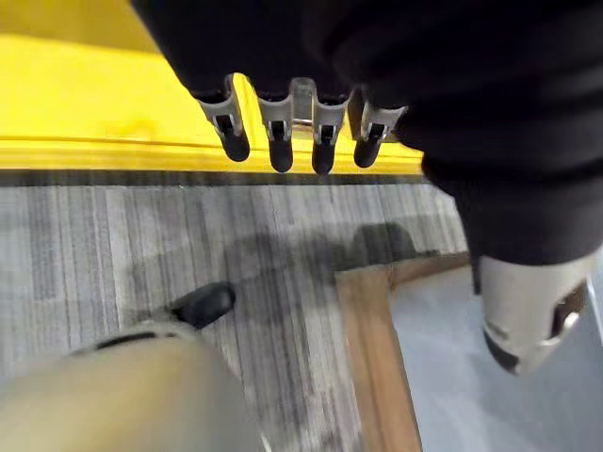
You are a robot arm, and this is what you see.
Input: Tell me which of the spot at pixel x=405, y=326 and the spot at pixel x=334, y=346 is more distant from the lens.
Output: spot at pixel x=334, y=346
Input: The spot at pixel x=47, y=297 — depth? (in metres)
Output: 0.517
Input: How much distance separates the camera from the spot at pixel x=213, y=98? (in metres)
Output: 0.114
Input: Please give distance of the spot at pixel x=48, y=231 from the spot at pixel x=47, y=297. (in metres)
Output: 0.117
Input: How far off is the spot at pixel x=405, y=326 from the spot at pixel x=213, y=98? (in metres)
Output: 0.527
